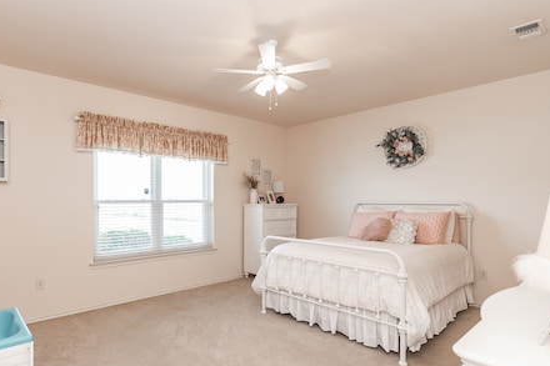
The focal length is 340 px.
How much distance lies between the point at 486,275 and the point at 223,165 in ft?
11.4

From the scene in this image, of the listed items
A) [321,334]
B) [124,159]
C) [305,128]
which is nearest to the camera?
[321,334]

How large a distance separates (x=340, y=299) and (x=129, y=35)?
107 inches

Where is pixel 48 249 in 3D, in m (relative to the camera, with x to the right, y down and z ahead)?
(-2.33, 0.68, 3.27)

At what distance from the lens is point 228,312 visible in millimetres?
3500

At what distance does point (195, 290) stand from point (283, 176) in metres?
2.44

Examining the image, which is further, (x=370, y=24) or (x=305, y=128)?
(x=305, y=128)

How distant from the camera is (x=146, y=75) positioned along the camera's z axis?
3.41 m

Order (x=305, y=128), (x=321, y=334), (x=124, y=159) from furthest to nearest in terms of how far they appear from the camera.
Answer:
(x=305, y=128) → (x=124, y=159) → (x=321, y=334)

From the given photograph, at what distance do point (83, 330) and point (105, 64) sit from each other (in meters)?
2.48

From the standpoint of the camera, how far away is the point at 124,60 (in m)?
3.04

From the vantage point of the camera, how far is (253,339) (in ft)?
9.38

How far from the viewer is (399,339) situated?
266 cm

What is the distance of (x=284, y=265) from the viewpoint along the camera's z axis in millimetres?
3359

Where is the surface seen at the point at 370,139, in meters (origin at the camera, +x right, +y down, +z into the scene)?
(1.29, -0.59, 4.86)

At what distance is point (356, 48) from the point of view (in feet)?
9.65

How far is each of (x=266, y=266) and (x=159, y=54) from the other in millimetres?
2258

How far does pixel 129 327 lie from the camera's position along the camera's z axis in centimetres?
304

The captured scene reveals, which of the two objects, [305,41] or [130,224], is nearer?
[305,41]

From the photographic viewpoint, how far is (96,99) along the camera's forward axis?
12.1 feet

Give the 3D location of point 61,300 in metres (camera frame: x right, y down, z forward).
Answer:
(-2.24, 1.23, 3.33)

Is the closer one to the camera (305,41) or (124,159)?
(305,41)

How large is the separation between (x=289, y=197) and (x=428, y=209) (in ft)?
7.40
